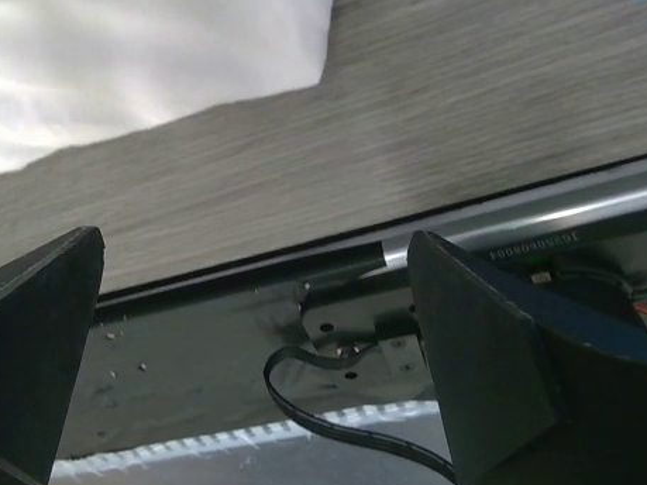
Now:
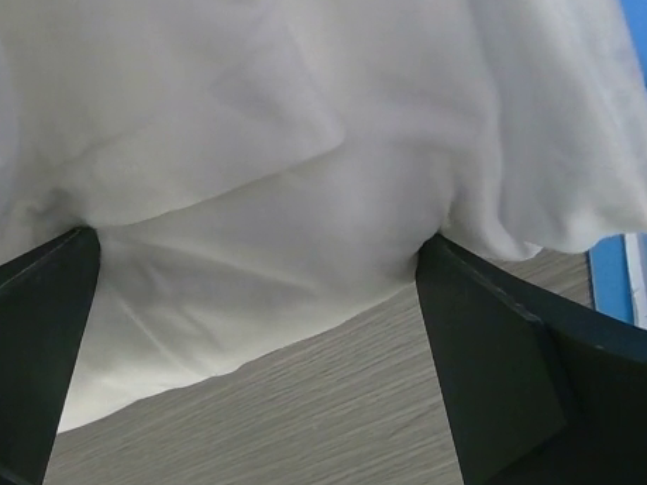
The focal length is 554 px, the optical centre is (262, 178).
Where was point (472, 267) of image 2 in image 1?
on the gripper
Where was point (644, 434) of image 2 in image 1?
on the gripper
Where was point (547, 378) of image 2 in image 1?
on the gripper
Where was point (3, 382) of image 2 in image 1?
on the gripper
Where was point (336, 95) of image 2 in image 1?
out of view
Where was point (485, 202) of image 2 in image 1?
out of view
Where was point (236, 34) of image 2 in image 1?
out of view
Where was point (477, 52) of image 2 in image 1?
out of view
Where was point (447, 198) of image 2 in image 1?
out of view
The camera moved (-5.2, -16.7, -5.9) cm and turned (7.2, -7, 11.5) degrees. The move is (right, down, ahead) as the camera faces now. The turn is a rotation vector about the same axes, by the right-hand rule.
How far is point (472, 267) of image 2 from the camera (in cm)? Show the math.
In image 1: it moves with the camera, so can't triangulate
Depth by eye ~ 11.6 cm
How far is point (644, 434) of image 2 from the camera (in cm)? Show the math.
In image 1: it moves with the camera, so can't triangulate
Depth by eye ~ 6.1 cm
